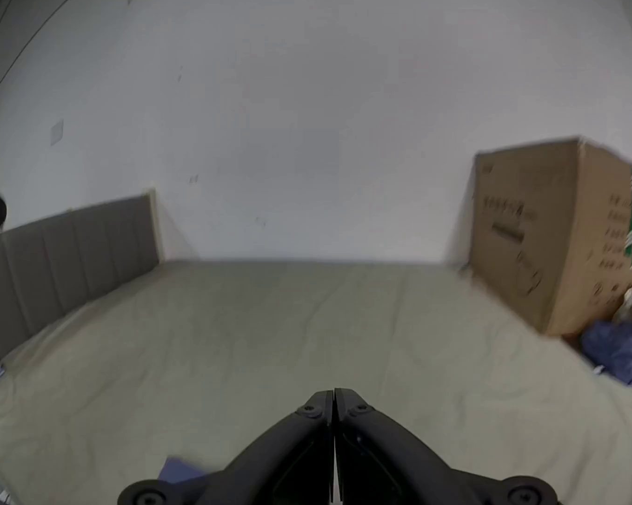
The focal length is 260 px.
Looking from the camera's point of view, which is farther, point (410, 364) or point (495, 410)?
point (410, 364)

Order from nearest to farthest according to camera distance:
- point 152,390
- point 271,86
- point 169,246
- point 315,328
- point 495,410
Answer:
point 495,410 < point 152,390 < point 315,328 < point 271,86 < point 169,246

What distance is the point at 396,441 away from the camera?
0.198 feet

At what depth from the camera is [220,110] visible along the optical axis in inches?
41.92

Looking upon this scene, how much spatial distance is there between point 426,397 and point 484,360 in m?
0.175

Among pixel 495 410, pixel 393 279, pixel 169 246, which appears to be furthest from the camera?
pixel 169 246

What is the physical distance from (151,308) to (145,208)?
0.676 metres

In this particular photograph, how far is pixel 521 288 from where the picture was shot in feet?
1.972

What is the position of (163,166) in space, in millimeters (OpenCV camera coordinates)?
(-775, -450, 1175)

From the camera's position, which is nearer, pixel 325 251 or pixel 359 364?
pixel 359 364

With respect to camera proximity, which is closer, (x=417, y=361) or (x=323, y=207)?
(x=417, y=361)

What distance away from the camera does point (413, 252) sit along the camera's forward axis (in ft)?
3.575

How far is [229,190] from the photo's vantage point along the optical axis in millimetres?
1157

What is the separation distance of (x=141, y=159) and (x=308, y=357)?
4.482 ft

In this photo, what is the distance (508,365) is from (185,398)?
24.13 inches

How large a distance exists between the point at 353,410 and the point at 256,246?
116.2 centimetres

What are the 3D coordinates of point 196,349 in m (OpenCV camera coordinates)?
(-0.263, 0.204, 0.515)

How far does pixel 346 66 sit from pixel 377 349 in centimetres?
106.8

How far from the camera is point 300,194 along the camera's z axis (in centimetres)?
110.9

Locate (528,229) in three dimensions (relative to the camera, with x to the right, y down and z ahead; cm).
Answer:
(58.6, -7.9, 57.5)

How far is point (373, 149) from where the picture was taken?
3.313ft

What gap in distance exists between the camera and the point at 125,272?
1.002 m

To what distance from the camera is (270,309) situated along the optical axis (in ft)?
2.272
